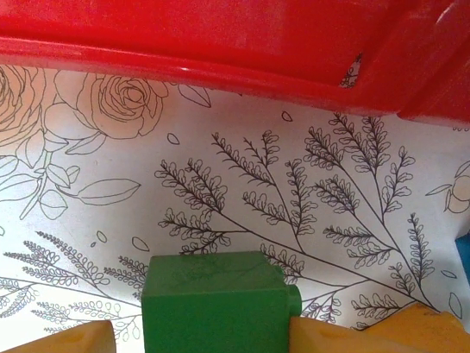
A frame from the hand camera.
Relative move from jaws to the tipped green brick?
0.4cm right, then 0.6cm up, then 0.2cm back

